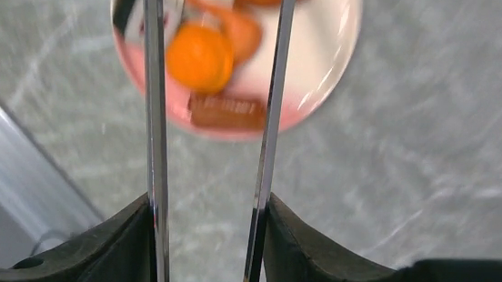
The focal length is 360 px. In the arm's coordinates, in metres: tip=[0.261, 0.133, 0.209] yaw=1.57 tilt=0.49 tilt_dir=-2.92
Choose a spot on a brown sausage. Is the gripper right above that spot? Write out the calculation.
Brown sausage: pixel (212, 110)
Going straight down, the gripper lands at: (244, 92)
Offset right in the image ≈ -0.028 m
Offset up in the image ≈ -0.015 m
Image right, in the arm's axes = (cos(yaw), sin(yaw)) = (cos(1.57), sin(1.57)) = (0.001, 1.000)
Image up, in the arm's axes = (-sin(yaw), cos(yaw)) = (-1.000, 0.001)
Move = offset right × image right + offset up × image up = -0.028 × (0.001, 1.000) + (-0.015) × (-1.000, 0.001) = (0.015, -0.028) m
New position = tip + move = (0.261, 0.133) + (0.015, -0.028) = (0.276, 0.105) m
Distance to move = √(0.015² + (-0.028)²) = 0.032 m
Lined up (within 0.02 m)? 0.032 ≥ 0.02, so no
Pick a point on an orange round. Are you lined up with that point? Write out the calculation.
Orange round: pixel (200, 53)
Going straight down, the gripper lands at: (244, 92)
Offset right in the image ≈ -0.034 m
Offset up in the image ≈ 0.038 m
Image right, in the arm's axes = (cos(yaw), sin(yaw)) = (cos(1.57), sin(1.57)) = (0.001, 1.000)
Image up, in the arm's axes = (-sin(yaw), cos(yaw)) = (-1.000, 0.001)
Move = offset right × image right + offset up × image up = -0.034 × (0.001, 1.000) + 0.038 × (-1.000, 0.001) = (-0.038, -0.034) m
New position = tip + move = (0.261, 0.133) + (-0.038, -0.034) = (0.223, 0.099) m
Distance to move = √((-0.038)² + (-0.034)²) = 0.051 m
Lined up (within 0.02 m)? 0.051 ≥ 0.02, so no
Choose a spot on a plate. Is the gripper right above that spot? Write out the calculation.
Plate: pixel (327, 18)
Going straight down, the gripper lands at: (244, 92)
Offset right in the image ≈ 0.068 m
Offset up in the image ≈ 0.063 m
Image right, in the arm's axes = (cos(yaw), sin(yaw)) = (cos(1.57), sin(1.57)) = (0.001, 1.000)
Image up, in the arm's axes = (-sin(yaw), cos(yaw)) = (-1.000, 0.001)
Move = offset right × image right + offset up × image up = 0.068 × (0.001, 1.000) + 0.063 × (-1.000, 0.001) = (-0.063, 0.068) m
New position = tip + move = (0.261, 0.133) + (-0.063, 0.068) = (0.198, 0.201) m
Distance to move = √((-0.063)² + 0.068²) = 0.093 m
Lined up (within 0.02 m)? 0.093 ≥ 0.02, so no
